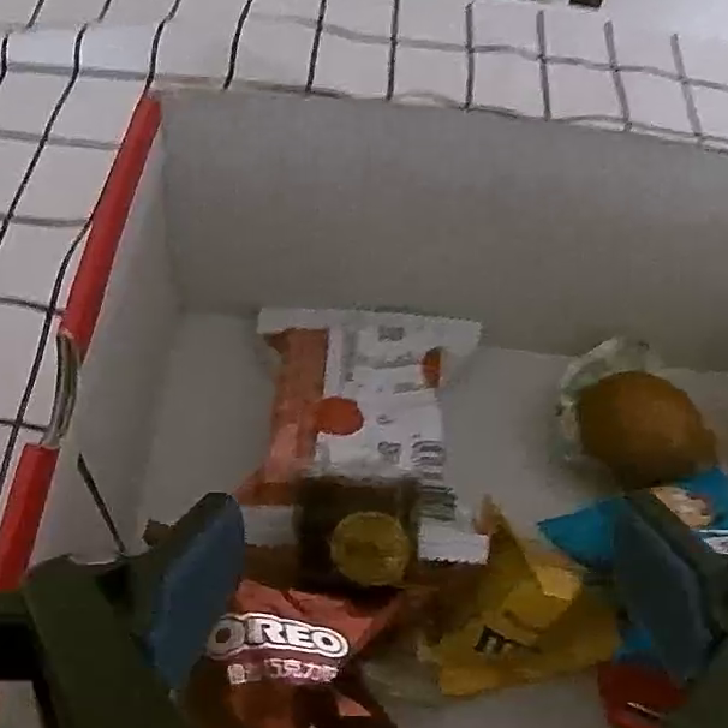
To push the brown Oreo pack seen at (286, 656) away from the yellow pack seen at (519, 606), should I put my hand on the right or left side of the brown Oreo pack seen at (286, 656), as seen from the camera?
right
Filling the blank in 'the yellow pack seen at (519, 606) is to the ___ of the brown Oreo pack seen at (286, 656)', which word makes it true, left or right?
right
